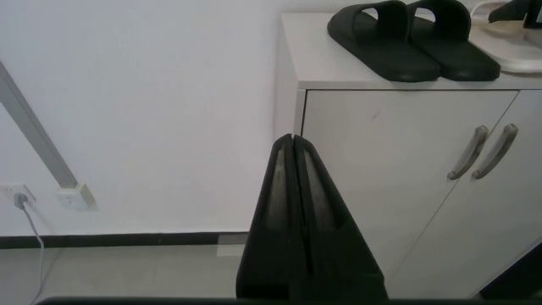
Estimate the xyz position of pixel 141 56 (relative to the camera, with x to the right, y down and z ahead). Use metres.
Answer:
(-0.230, -0.178, 0.495)

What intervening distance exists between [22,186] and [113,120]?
0.335 m

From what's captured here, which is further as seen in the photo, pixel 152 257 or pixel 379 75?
pixel 152 257

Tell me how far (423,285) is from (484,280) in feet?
0.423

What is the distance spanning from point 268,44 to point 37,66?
0.419 m

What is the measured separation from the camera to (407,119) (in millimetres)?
297

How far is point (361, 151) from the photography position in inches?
12.64

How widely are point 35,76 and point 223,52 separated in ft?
1.160

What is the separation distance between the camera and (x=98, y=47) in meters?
0.482

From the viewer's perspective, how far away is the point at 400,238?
17.95 inches

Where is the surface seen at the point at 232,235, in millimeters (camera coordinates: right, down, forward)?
(-111, 242, 838)

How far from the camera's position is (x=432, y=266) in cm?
53.3

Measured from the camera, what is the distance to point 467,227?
449 millimetres

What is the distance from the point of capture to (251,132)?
604 millimetres

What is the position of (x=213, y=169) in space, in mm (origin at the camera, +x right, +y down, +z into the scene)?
(-133, 35, 667)

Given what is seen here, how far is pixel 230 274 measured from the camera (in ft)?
2.610

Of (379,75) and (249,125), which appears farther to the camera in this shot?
(249,125)

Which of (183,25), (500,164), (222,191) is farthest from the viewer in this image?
(222,191)

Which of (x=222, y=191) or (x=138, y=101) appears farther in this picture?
(x=222, y=191)

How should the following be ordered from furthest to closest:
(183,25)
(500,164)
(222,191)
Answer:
1. (222,191)
2. (183,25)
3. (500,164)

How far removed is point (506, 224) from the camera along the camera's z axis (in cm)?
45.1

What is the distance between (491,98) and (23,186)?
935 mm

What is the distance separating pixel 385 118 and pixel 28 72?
613 mm
